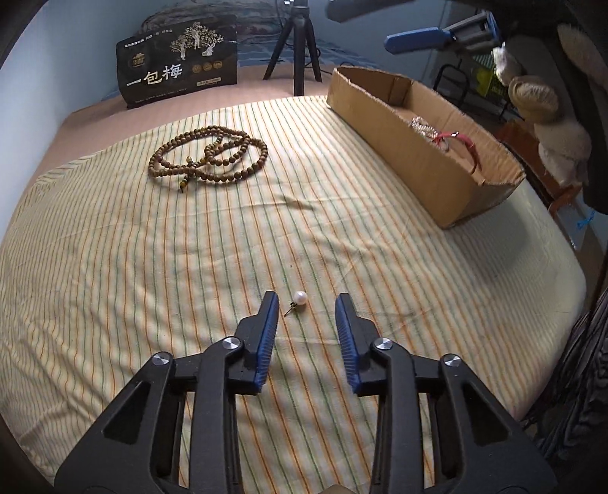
> Is the camera more than 10 in away from the yellow striped cloth at pixel (152, 266)?
No
> For this image, determine the depth of the small white pearl stud earring. I need it in inches.
5.6
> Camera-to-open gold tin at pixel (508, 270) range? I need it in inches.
Not in frame
> I want to know how far the spot at pixel (349, 396) is from the camera. I need it in inches.
4.5
> Find the long brown cardboard box and give the pixel.
(426, 152)
